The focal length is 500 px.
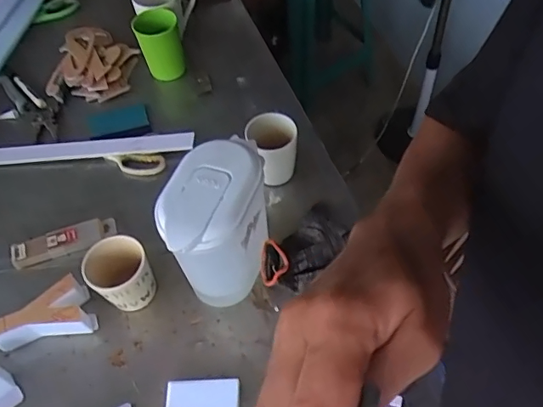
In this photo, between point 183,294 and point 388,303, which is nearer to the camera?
point 388,303

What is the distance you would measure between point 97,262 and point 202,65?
506 mm

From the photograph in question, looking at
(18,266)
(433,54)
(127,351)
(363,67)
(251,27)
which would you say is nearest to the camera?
(127,351)

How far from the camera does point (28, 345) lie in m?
0.671

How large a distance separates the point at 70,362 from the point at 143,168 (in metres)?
0.321

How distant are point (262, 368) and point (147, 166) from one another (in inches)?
15.34

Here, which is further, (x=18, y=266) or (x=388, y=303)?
(x=18, y=266)

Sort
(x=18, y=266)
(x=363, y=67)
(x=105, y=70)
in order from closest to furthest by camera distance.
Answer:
(x=18, y=266)
(x=105, y=70)
(x=363, y=67)

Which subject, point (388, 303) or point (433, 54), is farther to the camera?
point (433, 54)

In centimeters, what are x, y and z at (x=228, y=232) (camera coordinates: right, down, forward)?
(-4.5, 3.0, 52.0)

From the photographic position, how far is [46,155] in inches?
33.70

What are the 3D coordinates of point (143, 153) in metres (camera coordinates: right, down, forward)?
(-0.210, -0.082, 0.830)

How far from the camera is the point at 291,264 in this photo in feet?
2.199

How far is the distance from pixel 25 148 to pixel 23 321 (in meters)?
0.349

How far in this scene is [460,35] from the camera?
4.694 ft

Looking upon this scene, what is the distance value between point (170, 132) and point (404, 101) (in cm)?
102.7

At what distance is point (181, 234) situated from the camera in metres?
0.504

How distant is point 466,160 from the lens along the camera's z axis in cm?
31.7

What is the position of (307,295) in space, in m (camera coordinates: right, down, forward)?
(0.016, 0.041, 0.219)

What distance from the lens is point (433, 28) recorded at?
1.414m

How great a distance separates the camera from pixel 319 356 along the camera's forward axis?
0.189 metres

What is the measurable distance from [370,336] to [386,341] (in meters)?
0.011

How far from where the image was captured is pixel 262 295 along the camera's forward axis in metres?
0.663
